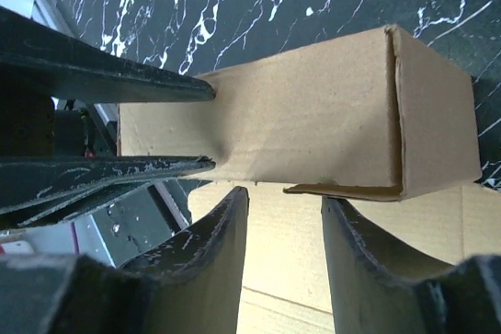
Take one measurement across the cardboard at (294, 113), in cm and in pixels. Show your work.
Actual size ≈ 5.4 cm
Edges: (280, 53), (313, 192)
Size in pixels = √((313 − 280)² + (192 − 53)²) = 143 px
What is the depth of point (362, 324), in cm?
7.1
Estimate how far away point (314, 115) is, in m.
0.128
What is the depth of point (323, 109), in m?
0.125
